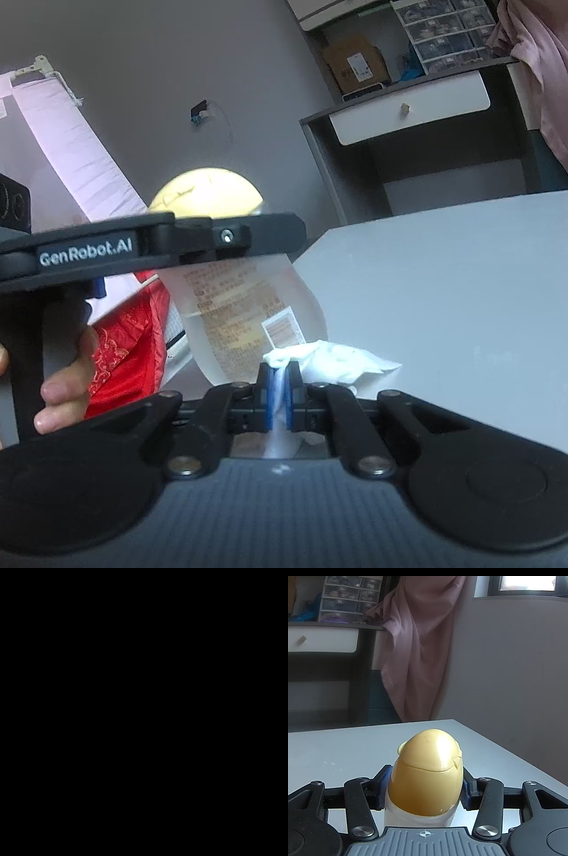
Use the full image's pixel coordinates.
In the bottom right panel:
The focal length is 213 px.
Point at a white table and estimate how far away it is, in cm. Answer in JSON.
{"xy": [344, 750], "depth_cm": 32.2}
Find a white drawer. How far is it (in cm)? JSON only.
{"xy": [302, 643], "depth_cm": 81.4}
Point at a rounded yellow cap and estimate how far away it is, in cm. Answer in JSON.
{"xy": [426, 773], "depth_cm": 10.0}
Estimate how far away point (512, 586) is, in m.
0.878
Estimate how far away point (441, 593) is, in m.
0.993
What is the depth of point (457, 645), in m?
1.082
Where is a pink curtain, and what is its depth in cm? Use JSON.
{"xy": [425, 623], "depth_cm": 105.8}
